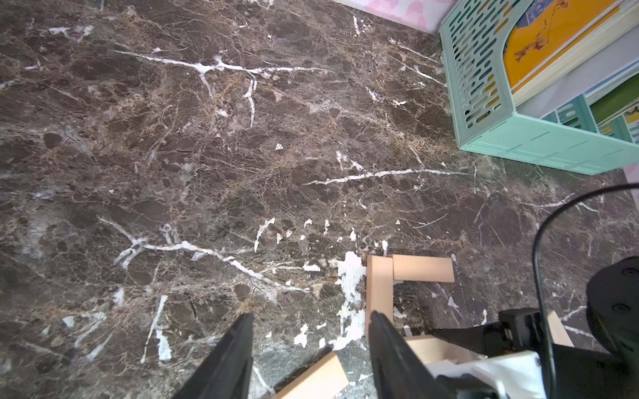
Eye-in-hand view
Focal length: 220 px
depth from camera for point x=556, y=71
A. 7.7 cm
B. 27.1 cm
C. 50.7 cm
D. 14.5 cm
B.

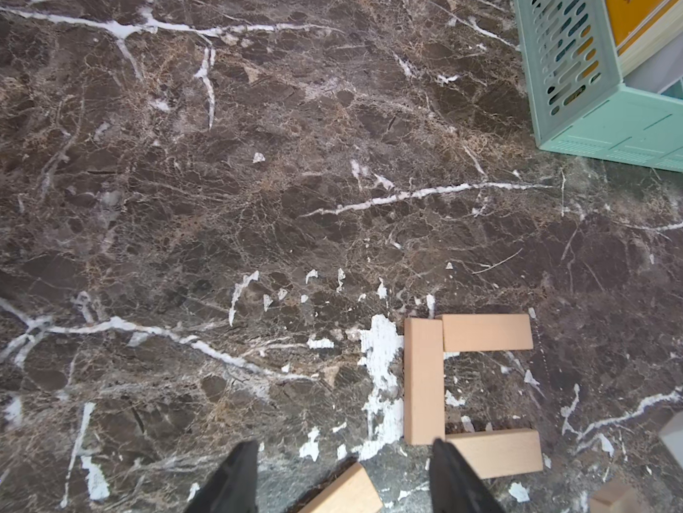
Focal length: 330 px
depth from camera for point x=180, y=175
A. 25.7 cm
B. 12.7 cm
A.

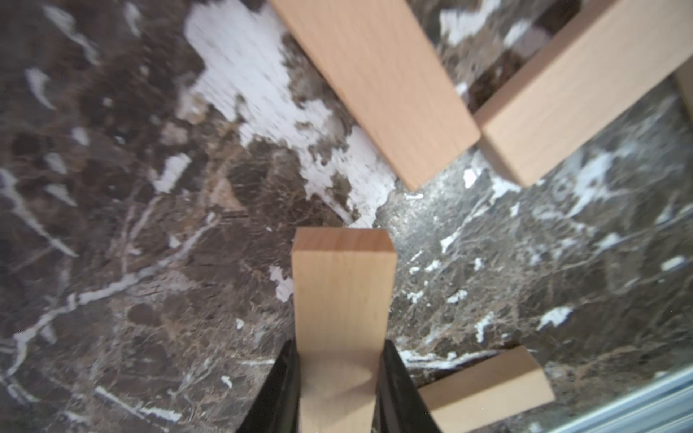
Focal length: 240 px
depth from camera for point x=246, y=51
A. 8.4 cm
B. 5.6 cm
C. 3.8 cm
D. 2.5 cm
A.

